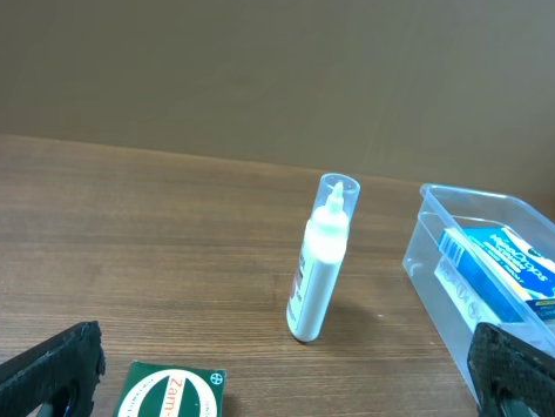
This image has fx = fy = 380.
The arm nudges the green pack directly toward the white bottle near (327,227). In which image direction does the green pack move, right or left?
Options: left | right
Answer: right
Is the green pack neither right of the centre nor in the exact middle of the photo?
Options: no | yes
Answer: yes
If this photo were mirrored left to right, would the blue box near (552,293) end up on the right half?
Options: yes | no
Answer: no
